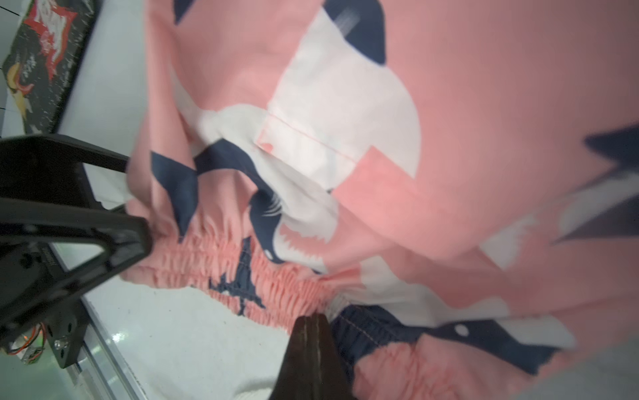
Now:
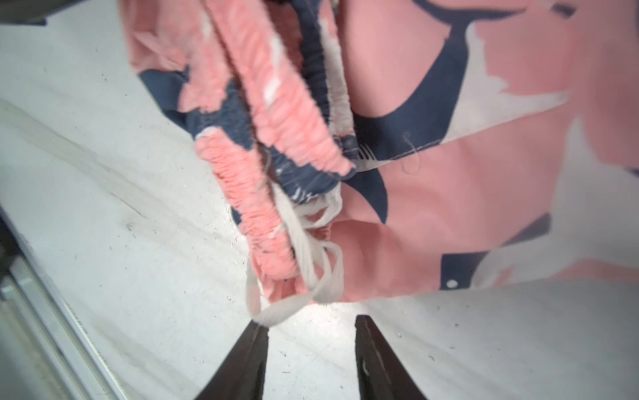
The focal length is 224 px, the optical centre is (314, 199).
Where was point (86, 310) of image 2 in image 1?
[142, 367]
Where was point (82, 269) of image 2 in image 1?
[135, 323]
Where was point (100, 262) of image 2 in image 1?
[149, 311]
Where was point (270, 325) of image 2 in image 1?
moved
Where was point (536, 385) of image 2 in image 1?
out of view
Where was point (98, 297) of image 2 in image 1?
[151, 350]
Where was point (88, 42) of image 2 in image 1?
[125, 115]
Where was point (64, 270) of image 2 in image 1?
[122, 328]
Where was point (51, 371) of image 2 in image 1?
out of view
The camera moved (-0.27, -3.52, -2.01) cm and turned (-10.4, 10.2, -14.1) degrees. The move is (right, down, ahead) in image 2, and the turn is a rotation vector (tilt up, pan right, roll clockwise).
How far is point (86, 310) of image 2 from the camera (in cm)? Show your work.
In image 1: (142, 367)
Lens distortion: small, but non-square pixels can throw off triangulation
Estimated depth ≈ 20.2 cm
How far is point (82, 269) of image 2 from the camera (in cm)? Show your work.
In image 1: (135, 323)
Lens distortion: small, but non-square pixels can throw off triangulation
Estimated depth ≈ 19.9 cm
